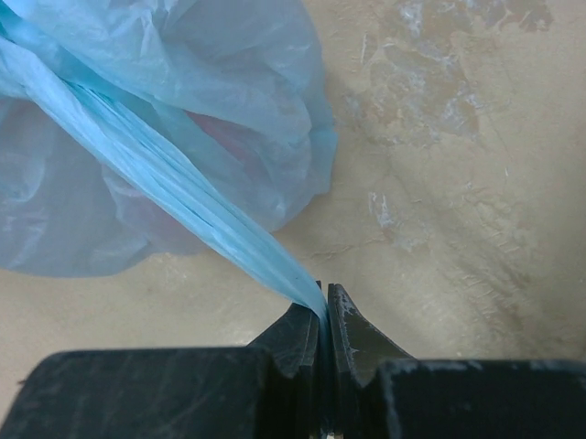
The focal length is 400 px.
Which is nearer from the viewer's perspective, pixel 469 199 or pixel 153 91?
pixel 153 91

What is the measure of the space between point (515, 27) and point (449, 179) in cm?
10.8

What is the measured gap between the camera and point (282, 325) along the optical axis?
0.099 metres

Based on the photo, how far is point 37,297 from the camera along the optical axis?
0.297 meters

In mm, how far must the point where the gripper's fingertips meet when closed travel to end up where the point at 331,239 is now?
115

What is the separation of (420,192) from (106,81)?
0.190m

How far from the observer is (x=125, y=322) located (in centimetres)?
28.4

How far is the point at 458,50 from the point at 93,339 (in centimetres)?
31.6

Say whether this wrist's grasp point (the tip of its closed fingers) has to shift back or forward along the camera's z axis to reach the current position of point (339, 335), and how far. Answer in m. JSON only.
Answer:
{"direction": "back", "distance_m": 0.056}

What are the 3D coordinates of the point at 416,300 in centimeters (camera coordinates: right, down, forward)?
(7.9, 5.2, 24.8)

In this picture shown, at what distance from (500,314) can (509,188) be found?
0.080 metres

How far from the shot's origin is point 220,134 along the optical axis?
0.549ft

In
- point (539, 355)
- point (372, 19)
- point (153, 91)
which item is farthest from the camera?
point (372, 19)

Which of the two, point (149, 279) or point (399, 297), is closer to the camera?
point (399, 297)

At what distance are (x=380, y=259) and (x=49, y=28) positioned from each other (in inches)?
7.95

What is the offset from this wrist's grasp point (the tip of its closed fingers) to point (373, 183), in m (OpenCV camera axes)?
(0.040, -0.052, 0.110)

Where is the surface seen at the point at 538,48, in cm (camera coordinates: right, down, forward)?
(15.9, -11.1, 24.2)

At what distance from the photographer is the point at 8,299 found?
0.302m

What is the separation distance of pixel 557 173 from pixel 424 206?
0.283 feet

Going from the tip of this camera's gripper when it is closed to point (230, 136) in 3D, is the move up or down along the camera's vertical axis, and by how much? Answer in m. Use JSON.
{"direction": "up", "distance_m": 0.063}

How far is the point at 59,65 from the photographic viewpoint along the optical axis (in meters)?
0.119

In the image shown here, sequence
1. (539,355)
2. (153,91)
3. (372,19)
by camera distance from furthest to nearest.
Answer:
(372,19) → (539,355) → (153,91)

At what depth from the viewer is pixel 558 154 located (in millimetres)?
236

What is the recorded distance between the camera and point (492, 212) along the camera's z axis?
24.2cm

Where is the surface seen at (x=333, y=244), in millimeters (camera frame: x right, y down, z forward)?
(27, 17, 260)

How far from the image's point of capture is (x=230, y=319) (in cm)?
27.1

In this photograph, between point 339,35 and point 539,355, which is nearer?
point 539,355
